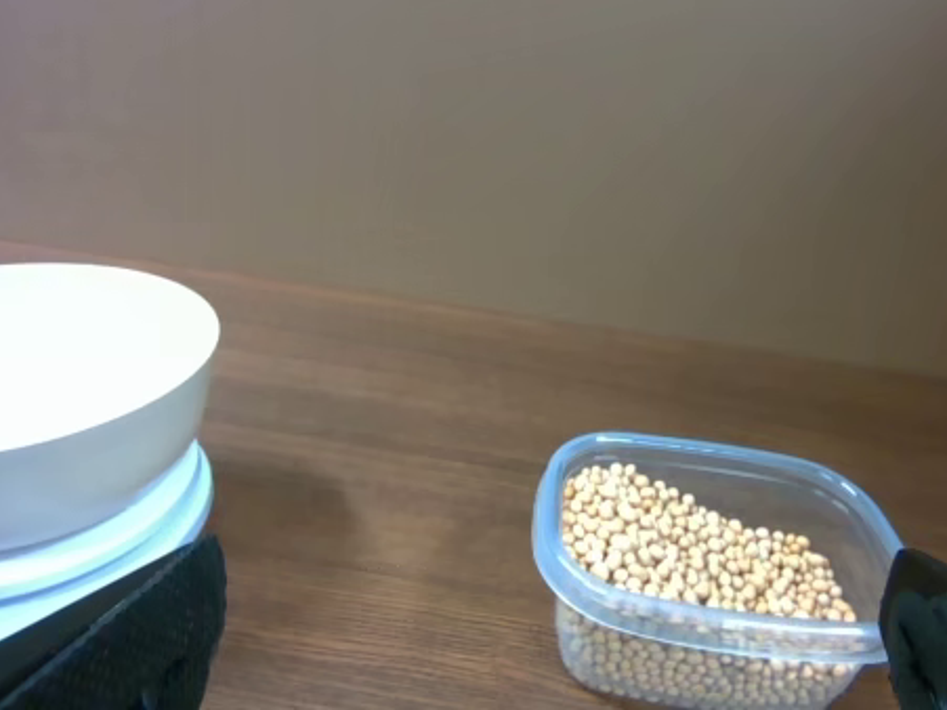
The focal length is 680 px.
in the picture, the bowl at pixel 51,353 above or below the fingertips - above
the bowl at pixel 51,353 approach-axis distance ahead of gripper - 244 mm
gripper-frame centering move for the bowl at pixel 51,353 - 267 mm to the left and 87 mm down
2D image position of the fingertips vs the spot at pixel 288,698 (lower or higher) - higher
